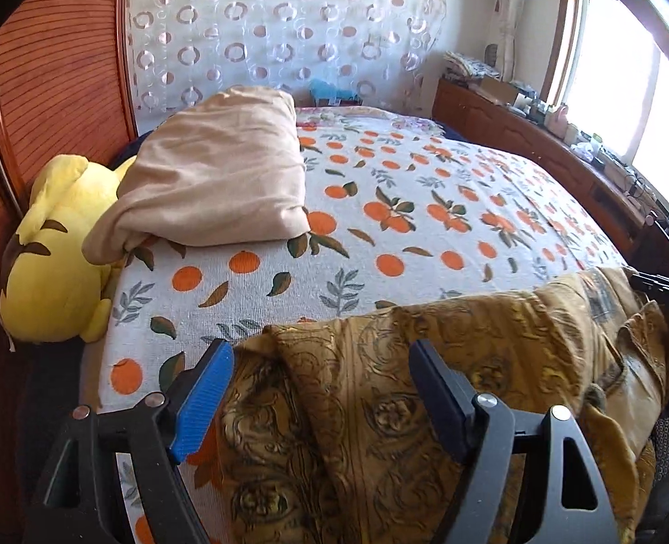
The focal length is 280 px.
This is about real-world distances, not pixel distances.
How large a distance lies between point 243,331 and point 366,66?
2.083m

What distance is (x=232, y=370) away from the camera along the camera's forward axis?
0.387 feet

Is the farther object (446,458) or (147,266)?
(147,266)

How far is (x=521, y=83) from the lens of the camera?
133.0 cm

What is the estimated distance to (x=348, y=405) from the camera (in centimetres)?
10.6

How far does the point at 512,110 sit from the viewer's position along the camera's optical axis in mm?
1263

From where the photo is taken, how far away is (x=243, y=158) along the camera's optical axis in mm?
195

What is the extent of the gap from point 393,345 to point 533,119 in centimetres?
197.2

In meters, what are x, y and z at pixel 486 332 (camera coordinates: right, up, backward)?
(0.071, -0.028, -0.116)

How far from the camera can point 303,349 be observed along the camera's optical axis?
0.394ft

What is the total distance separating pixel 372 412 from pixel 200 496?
3.36 inches

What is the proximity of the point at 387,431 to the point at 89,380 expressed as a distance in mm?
442

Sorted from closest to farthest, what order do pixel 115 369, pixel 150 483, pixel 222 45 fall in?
pixel 150 483 → pixel 115 369 → pixel 222 45

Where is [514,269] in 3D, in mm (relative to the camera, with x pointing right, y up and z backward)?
(154, 2, -206)

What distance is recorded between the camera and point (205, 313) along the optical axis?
0.144m

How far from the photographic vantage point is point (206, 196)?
0.550 ft

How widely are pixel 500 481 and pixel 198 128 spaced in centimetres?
29.9

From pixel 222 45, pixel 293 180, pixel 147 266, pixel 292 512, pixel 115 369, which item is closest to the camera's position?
pixel 292 512

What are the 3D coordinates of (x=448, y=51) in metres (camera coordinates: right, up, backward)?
(0.890, 1.655, -1.520)

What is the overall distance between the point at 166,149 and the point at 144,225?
99mm

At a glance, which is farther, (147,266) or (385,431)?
(147,266)

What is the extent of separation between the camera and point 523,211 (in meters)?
0.284

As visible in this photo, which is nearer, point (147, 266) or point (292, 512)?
point (292, 512)
